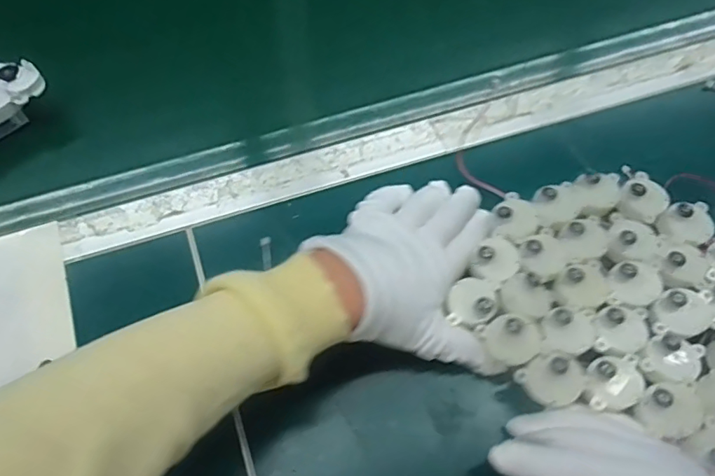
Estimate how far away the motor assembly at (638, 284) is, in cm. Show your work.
Endpoints: (607, 283), (663, 283)
Real span: about 3.7 cm
Span in the image = 663 - 607 = 56 px
Focal length: about 500 px
Distance = focal length * real span / span in the image = 500 * 3.7 / 56 = 33.0 cm
